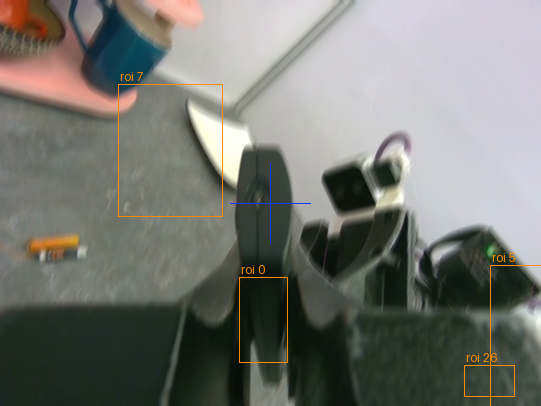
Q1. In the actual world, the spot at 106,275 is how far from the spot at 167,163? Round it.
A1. approximately 10 inches

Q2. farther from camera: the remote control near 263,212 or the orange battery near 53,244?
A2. the orange battery

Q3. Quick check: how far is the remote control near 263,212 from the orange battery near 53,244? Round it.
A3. approximately 12 inches

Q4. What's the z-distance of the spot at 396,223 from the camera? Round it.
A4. approximately 9 inches

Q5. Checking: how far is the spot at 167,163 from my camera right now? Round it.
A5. approximately 21 inches

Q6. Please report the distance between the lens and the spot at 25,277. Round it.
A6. approximately 11 inches

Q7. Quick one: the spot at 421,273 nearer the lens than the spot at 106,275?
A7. yes

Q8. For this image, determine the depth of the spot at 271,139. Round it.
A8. approximately 37 inches

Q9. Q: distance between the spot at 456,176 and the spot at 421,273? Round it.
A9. approximately 21 inches

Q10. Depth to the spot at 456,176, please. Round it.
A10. approximately 28 inches

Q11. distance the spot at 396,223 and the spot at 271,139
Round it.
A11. approximately 30 inches

